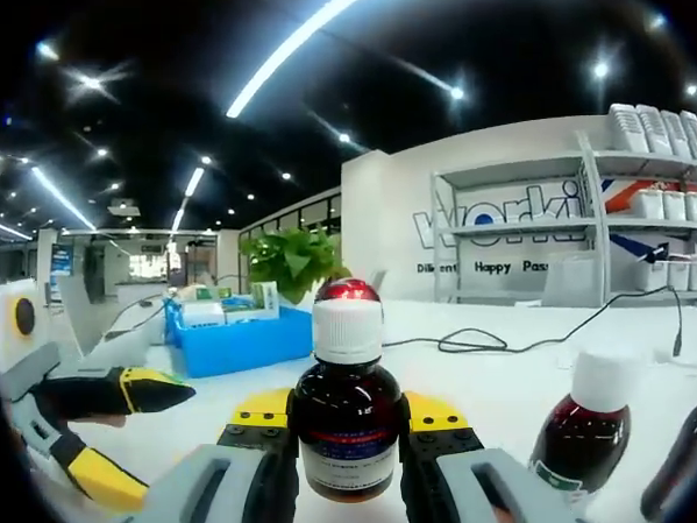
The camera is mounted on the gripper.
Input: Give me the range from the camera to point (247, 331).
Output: I'd estimate 335 mm.
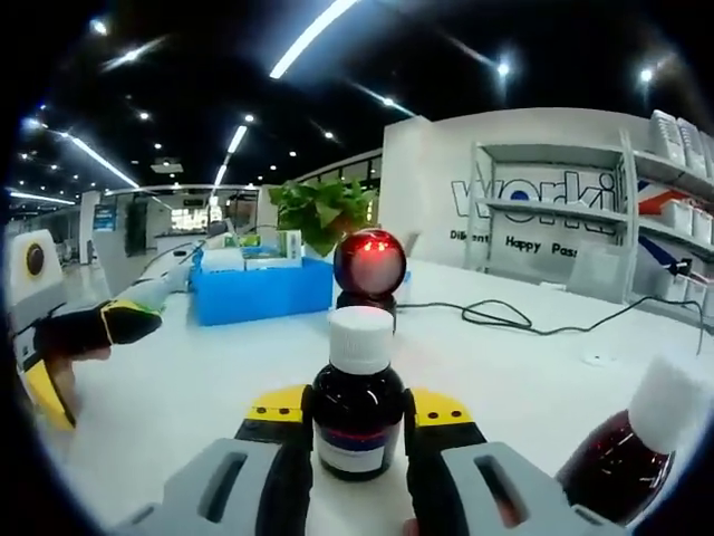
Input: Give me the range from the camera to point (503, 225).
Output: I'd estimate 2165 mm.
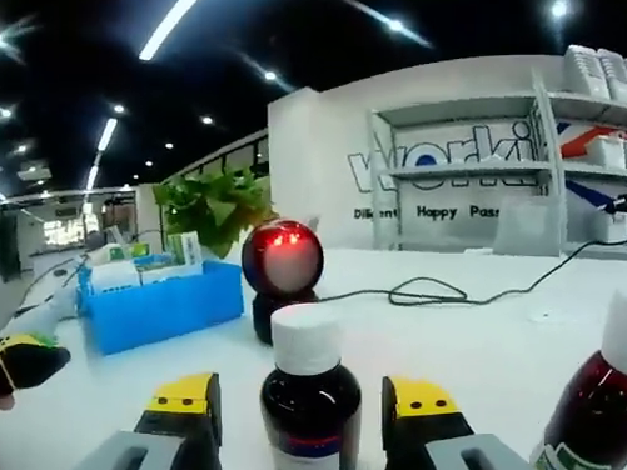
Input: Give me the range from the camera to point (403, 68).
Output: I'd estimate 2296 mm.
